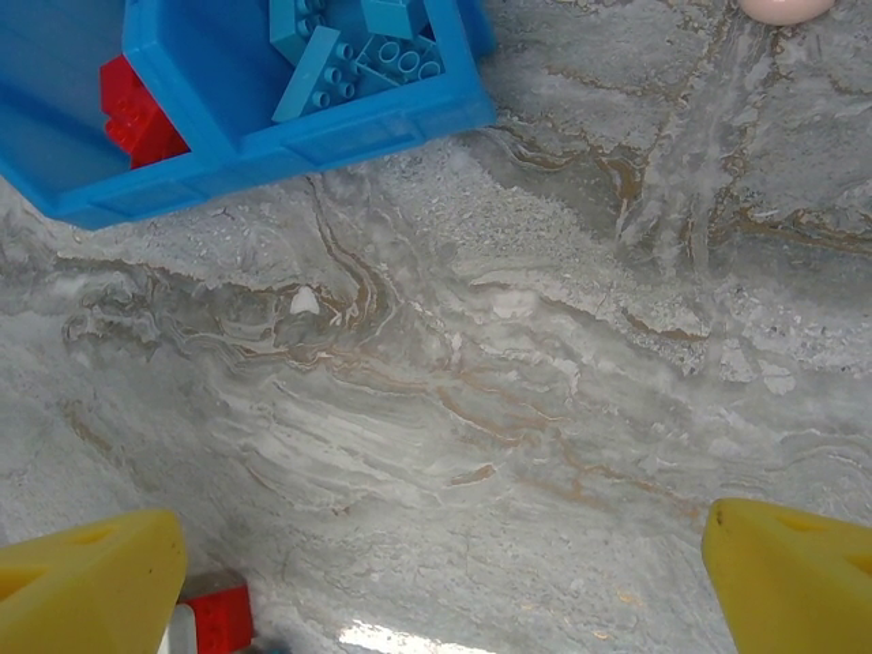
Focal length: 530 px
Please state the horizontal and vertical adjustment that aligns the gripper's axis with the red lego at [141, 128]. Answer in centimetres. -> left: 19.5 cm, then up: 4.2 cm
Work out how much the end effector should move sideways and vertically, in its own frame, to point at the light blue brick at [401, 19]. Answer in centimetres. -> left: 2.0 cm, then up: 10.1 cm
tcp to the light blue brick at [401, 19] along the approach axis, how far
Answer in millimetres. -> ~265 mm
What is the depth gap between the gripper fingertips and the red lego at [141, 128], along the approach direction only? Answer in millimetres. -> ~301 mm
